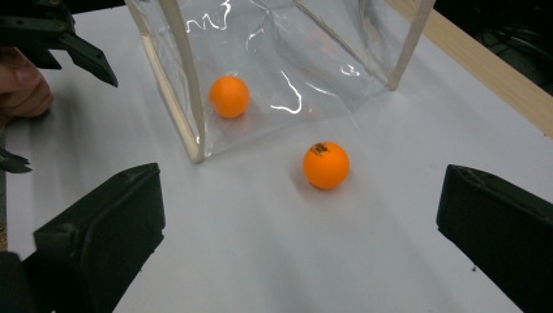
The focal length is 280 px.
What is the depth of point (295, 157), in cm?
27.1
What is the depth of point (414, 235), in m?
0.237
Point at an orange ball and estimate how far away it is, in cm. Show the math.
Location: (228, 93)
Opposite edges: (220, 77), (239, 115)
Apparent span = sqrt((239 - 220)^2 + (115 - 77)^2) = 42 px
Physical span: about 3.9 cm
Depth = focal length * physical span / apparent span = 280 * 3.9 / 42 = 26.0 cm
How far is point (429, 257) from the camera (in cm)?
22.7
